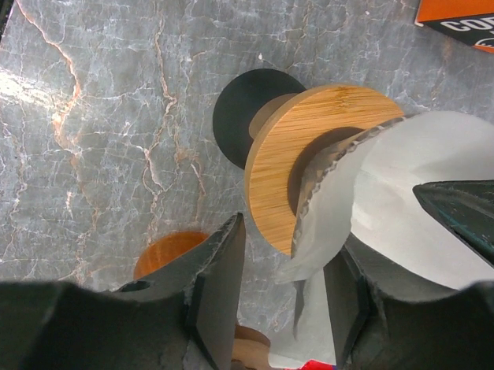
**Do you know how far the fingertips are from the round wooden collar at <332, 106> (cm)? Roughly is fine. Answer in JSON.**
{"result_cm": 6}

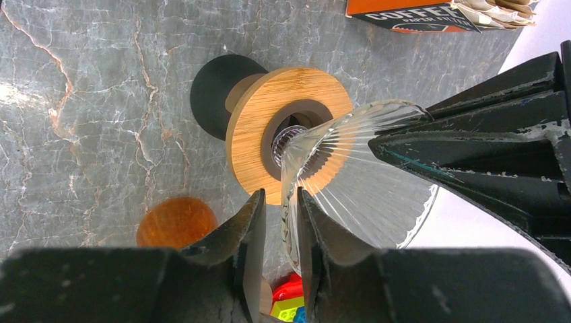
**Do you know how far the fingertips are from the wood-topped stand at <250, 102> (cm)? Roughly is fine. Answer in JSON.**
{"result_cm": 6}

